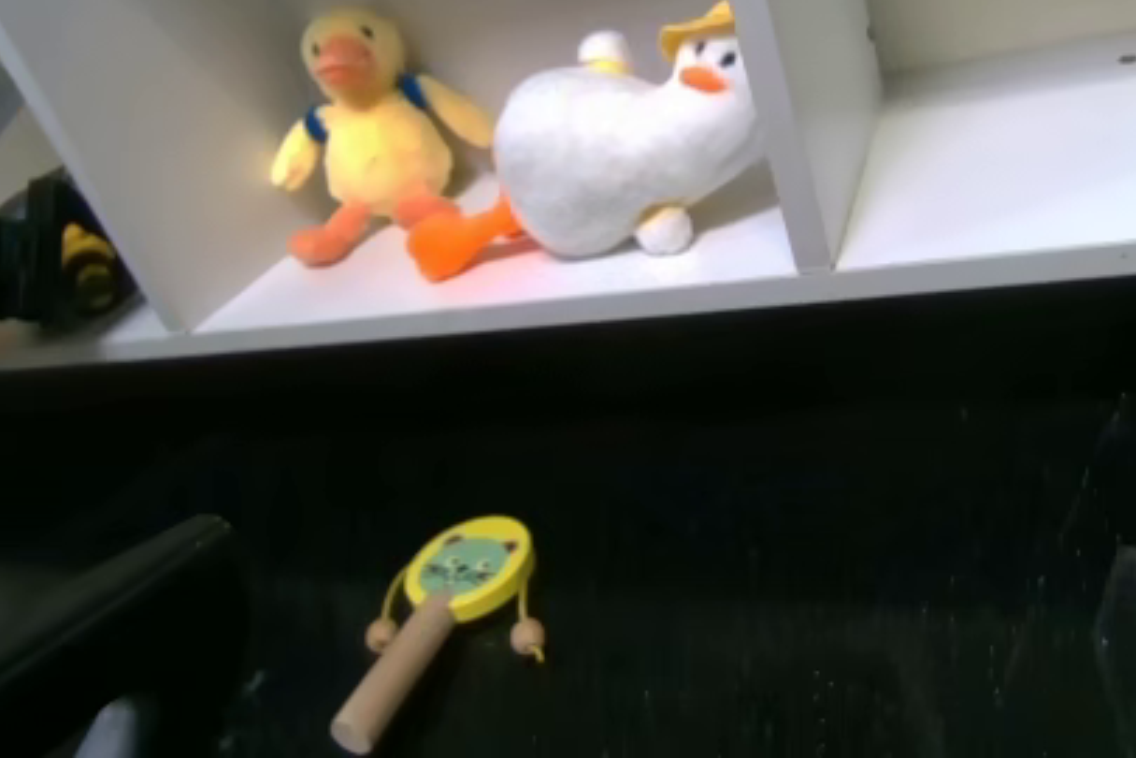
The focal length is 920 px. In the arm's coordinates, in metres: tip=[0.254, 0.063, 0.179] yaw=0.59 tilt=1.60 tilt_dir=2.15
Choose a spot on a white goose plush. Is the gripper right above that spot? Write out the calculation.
White goose plush: at (618, 144)
Where the gripper would land: below the picture
Offset right in the picture ≈ -0.042 m
Offset up in the picture ≈ 0.256 m
Picture right, in the arm's axes = (cos(yaw), sin(yaw)) = (cos(0.59), sin(0.59)) = (0.831, 0.556)
Picture up, in the arm's axes = (-sin(yaw), cos(yaw)) = (-0.556, 0.831)
Move = offset right × picture right + offset up × picture up = -0.042 × (0.831, 0.556) + 0.256 × (-0.556, 0.831) = (-0.177, 0.189) m
Goal = tip + move = (0.254, 0.063) + (-0.177, 0.189) = (0.077, 0.252) m
Distance to move = √((-0.177)² + 0.189²) = 0.259 m
Lined up (within 0.02 m)? 0.259 ≥ 0.02, so no
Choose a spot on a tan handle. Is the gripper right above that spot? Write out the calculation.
Tan handle: at (394, 675)
Where the gripper would land: below the picture
Offset right in the picture ≈ -0.149 m
Offset up in the picture ≈ 0.133 m
Picture right, in the arm's axes = (cos(yaw), sin(yaw)) = (cos(0.59), sin(0.59)) = (0.831, 0.556)
Picture up, in the arm's axes = (-sin(yaw), cos(yaw)) = (-0.556, 0.831)
Move = offset right × picture right + offset up × picture up = -0.149 × (0.831, 0.556) + 0.133 × (-0.556, 0.831) = (-0.198, 0.028) m
Goal = tip + move = (0.254, 0.063) + (-0.198, 0.028) = (0.056, 0.091) m
Distance to move = √((-0.198)² + 0.028²) = 0.200 m
Lined up (within 0.02 m)? 0.200 ≥ 0.02, so no
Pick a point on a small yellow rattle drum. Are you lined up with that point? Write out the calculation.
Small yellow rattle drum: at (469, 574)
Where the gripper would land: below the picture
Offset right in the picture ≈ -0.132 m
Offset up in the picture ≈ 0.176 m
Picture right, in the arm's axes = (cos(yaw), sin(yaw)) = (cos(0.59), sin(0.59)) = (0.831, 0.556)
Picture up, in the arm's axes = (-sin(yaw), cos(yaw)) = (-0.556, 0.831)
Move = offset right × picture right + offset up × picture up = -0.132 × (0.831, 0.556) + 0.176 × (-0.556, 0.831) = (-0.208, 0.073) m
Goal = tip + move = (0.254, 0.063) + (-0.208, 0.073) = (0.046, 0.136) m
Distance to move = √((-0.208)² + 0.073²) = 0.220 m
Lined up (within 0.02 m)? 0.220 ≥ 0.02, so no
